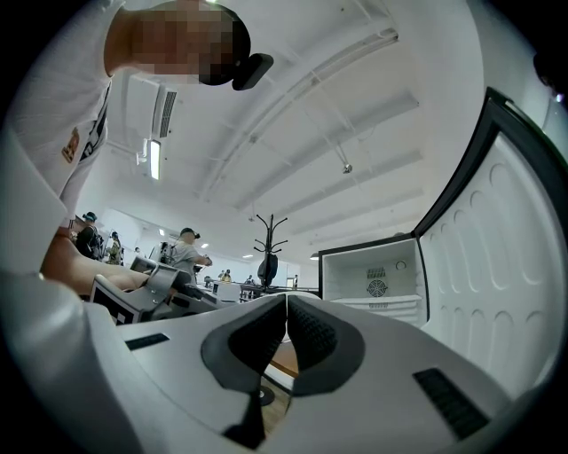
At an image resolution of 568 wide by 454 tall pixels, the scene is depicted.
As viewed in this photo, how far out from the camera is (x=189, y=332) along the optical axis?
0.154ft

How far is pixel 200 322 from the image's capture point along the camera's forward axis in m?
0.056

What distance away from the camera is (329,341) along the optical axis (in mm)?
57

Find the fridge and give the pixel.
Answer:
(372, 276)
